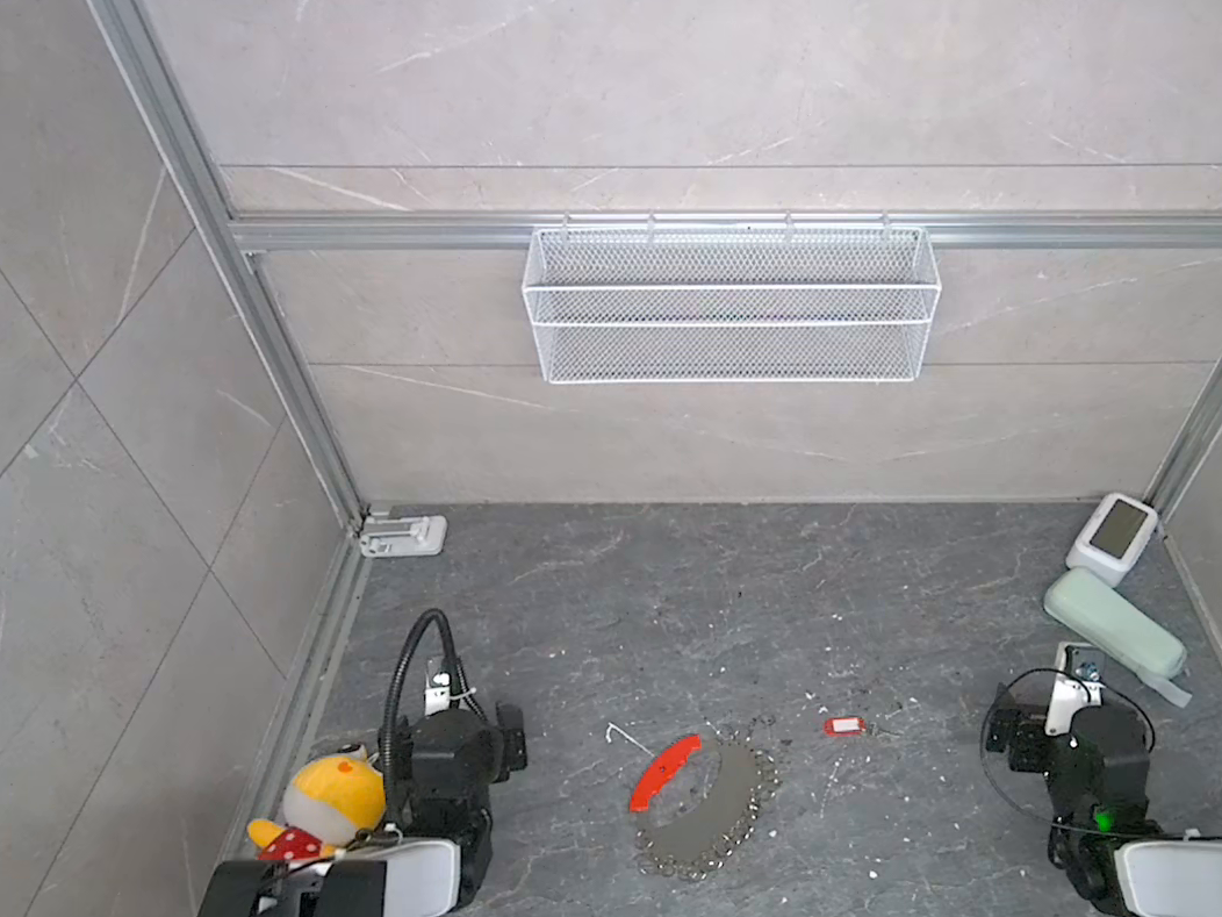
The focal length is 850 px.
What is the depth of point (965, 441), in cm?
118.8
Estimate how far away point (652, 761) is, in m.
0.978
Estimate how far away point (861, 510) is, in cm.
123.4
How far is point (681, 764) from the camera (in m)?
0.968
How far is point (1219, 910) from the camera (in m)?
0.571
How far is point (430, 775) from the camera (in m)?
0.710
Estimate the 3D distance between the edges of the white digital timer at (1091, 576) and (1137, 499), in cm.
14.9
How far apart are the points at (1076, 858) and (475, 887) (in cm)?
50.2
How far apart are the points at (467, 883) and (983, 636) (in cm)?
70.2
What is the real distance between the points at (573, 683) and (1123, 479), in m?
0.854
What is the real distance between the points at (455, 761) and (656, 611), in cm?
43.9
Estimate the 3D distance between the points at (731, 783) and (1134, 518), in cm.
67.7
